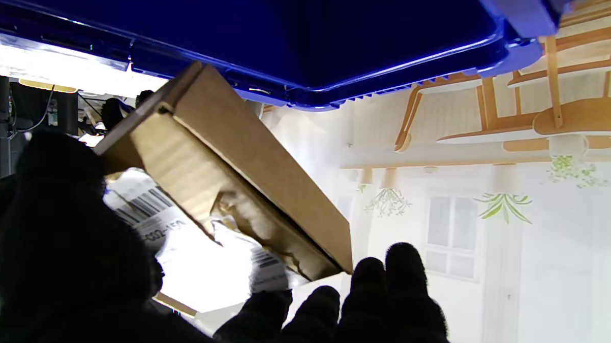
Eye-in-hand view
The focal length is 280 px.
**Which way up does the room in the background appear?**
Upside down

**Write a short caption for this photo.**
Black gripper fingers beside a cardboard box under a blue plastic bin, in a room that appears upside down.

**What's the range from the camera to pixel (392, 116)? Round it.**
Depth: 68 cm.

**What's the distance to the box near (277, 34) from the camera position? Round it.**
Approximately 26 cm.

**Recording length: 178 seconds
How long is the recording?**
The recording is 178 seconds long.

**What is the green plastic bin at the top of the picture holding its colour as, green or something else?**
Blue

